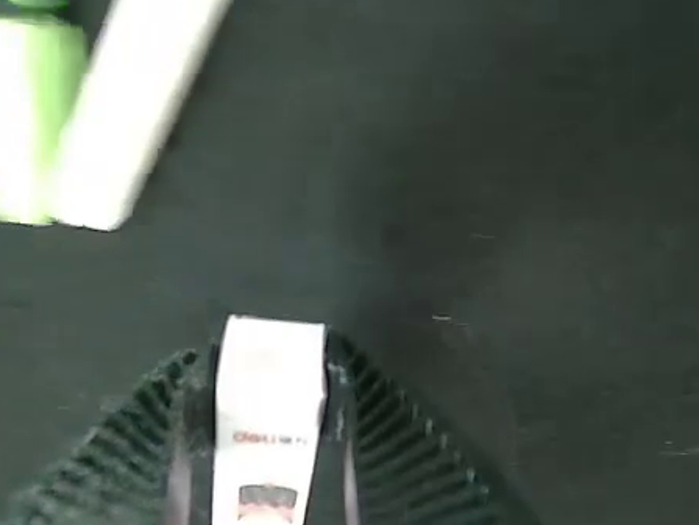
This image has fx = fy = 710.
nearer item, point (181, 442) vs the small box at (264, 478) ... point (181, 442)
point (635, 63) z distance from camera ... 12.7 cm
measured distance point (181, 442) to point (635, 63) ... 9.9 cm
